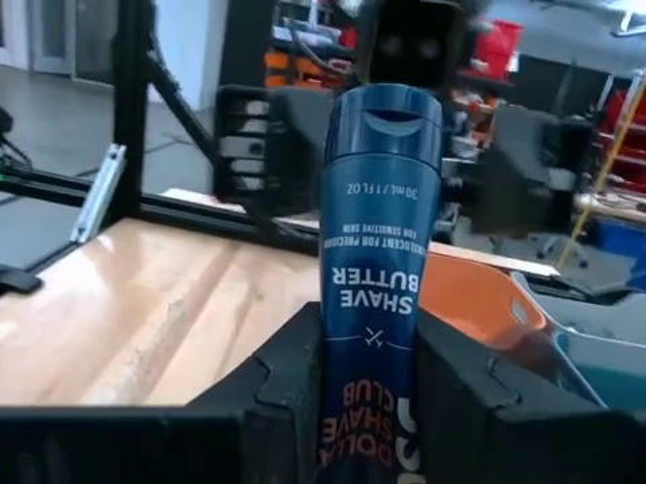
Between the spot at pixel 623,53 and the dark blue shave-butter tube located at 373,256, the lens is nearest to the dark blue shave-butter tube located at 373,256.
